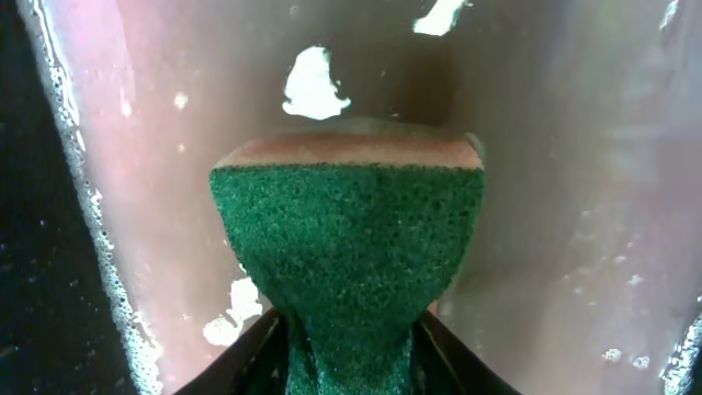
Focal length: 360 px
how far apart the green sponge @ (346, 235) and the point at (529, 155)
I get 51 mm.
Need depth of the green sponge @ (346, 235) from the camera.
It's roughly 75 mm from the lens.
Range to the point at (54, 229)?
93 mm, roughly.
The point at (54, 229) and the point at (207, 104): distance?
I'd say 53 mm.
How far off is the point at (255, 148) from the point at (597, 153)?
Best guess: 84 mm.
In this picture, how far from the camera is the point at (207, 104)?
Estimated at 90 mm.
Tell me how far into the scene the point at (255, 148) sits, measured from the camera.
I'd estimate 85 mm.
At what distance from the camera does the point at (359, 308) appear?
Depth: 81 mm.
